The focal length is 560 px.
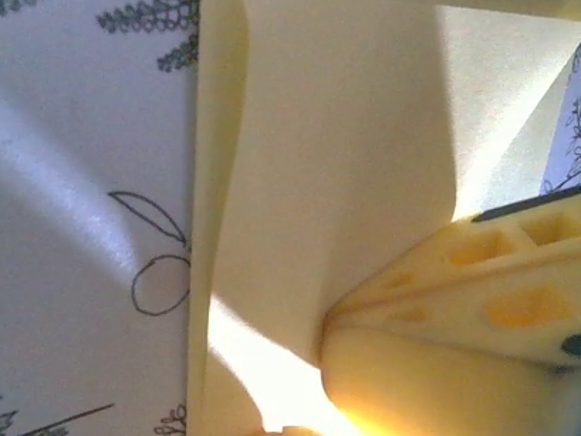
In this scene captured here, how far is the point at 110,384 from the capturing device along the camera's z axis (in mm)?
65

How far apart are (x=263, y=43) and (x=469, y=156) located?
0.170 ft

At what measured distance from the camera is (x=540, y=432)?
0.064 m

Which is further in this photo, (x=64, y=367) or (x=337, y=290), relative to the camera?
(x=337, y=290)

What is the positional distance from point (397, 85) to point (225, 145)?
0.031 meters

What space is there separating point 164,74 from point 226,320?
1.31 inches

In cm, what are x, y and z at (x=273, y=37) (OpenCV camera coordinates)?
(-0.2, -2.1, 6.6)

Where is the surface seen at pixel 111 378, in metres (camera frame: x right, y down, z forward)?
(-0.021, 0.019, 0.064)

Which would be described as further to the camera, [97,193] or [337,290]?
[337,290]

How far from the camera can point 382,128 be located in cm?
8.4

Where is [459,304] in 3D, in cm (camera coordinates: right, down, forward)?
(2.4, 1.2, 7.9)

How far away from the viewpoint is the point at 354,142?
0.081 m

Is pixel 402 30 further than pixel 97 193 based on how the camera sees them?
Yes

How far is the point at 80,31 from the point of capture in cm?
5.1

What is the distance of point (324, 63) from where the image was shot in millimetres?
73

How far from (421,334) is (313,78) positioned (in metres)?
0.037

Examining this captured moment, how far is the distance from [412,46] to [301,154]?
2.5cm

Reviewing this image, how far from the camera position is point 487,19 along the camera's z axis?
0.094m

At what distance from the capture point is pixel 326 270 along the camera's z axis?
8.5 centimetres

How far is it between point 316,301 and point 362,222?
0.047ft

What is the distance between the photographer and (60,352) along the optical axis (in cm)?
5.9
